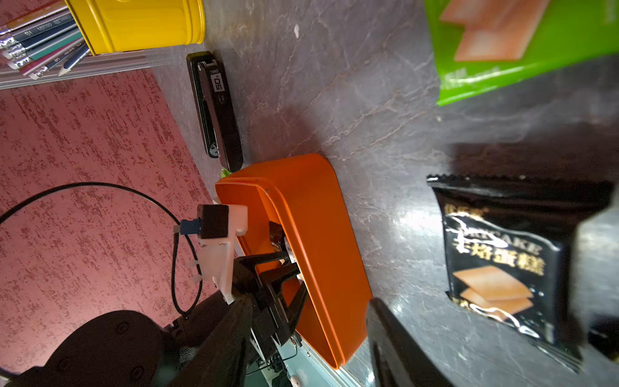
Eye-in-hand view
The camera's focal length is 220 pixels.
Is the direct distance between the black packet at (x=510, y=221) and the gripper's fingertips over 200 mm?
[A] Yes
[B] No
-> B
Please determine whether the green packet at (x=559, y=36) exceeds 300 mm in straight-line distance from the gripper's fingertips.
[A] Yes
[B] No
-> B
